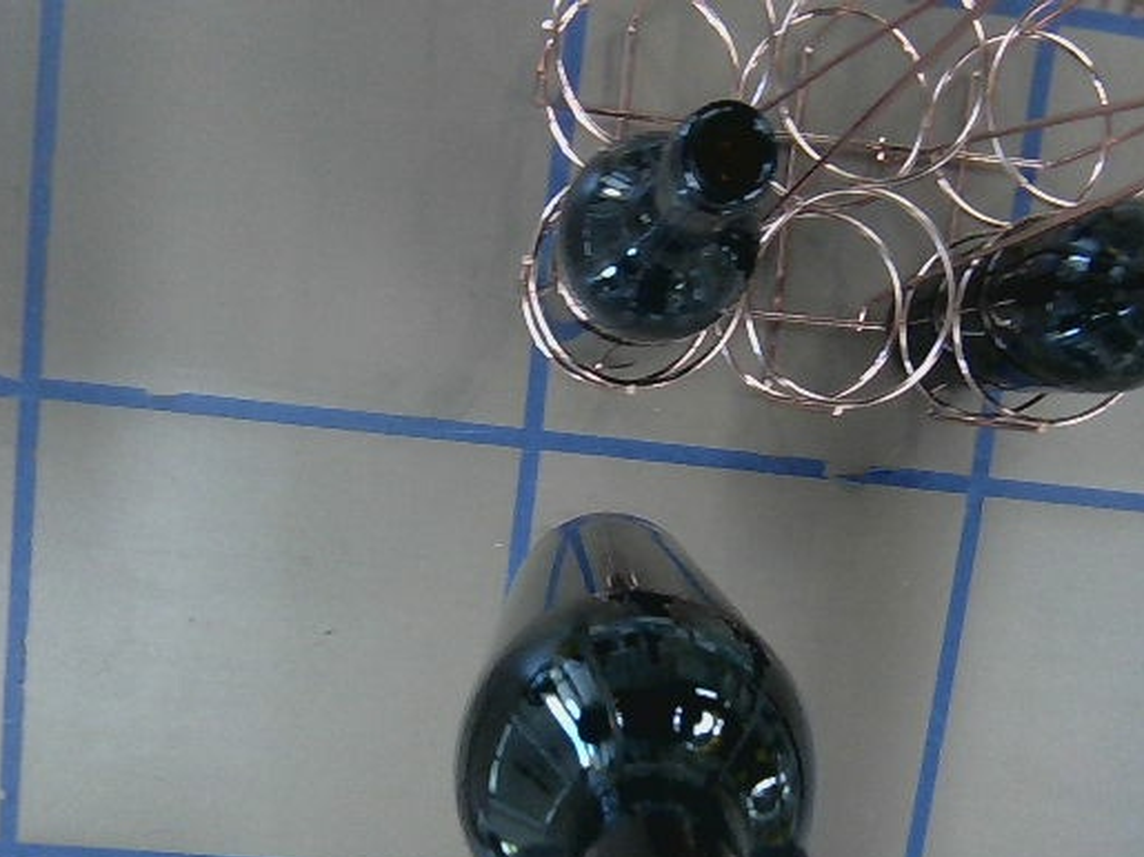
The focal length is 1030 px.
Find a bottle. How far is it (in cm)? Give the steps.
Position in the image: (696, 249)
Opposite edges: (568, 194), (758, 240)
Size in pixels = sqrt((758 - 568)^2 + (240 - 194)^2) = 195 px
True size: about 6.7 cm
Distance = focal length * true size / size in pixels = 1030 * 6.7 / 195 = 35.4 cm
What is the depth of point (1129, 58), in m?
0.526
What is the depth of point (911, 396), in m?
0.542
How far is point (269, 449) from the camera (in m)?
0.517
